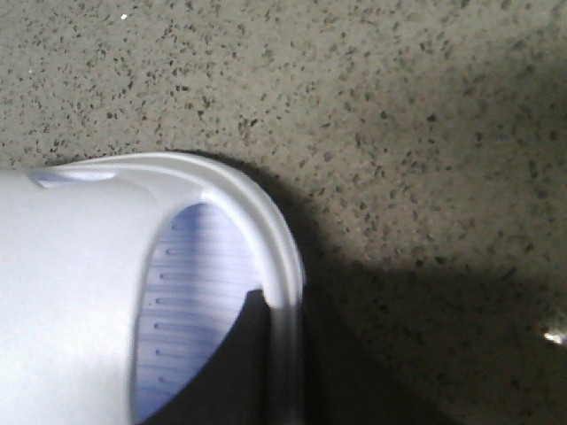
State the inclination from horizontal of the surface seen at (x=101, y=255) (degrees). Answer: 19
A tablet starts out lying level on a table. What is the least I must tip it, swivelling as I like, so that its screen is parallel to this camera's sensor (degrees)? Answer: 25
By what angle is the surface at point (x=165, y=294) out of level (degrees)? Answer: 21
